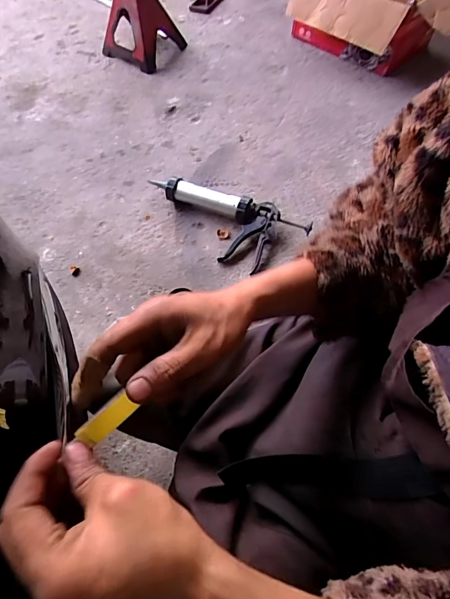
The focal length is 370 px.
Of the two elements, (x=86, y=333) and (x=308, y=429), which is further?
(x=86, y=333)

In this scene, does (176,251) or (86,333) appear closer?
(86,333)

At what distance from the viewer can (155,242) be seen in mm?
1008

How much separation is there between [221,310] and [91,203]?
3.050 ft

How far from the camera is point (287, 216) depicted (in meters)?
1.033

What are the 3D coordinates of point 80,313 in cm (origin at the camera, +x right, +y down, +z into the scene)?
(-35.6, 3.3, 90.0)

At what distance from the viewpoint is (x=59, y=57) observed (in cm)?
143.4

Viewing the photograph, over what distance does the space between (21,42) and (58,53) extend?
18.6 centimetres

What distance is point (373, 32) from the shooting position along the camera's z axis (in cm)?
117.0

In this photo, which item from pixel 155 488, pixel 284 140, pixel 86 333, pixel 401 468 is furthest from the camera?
pixel 284 140

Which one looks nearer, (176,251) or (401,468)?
(401,468)

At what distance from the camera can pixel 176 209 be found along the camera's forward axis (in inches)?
41.59

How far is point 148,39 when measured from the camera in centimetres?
131.1

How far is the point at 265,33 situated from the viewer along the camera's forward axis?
4.813 ft

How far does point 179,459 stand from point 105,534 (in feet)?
1.149

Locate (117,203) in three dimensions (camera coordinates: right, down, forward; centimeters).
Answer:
(-31.5, -28.2, 106.7)

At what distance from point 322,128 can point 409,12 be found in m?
0.391

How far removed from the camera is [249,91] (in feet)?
4.242

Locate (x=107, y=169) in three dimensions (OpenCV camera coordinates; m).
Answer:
(-0.376, -0.415, 1.154)

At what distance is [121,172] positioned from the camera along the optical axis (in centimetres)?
114.3

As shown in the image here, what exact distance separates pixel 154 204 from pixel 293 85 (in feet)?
2.243

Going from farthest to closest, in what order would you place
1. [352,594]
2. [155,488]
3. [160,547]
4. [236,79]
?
1. [236,79]
2. [352,594]
3. [155,488]
4. [160,547]

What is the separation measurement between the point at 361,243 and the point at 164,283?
2.048 feet
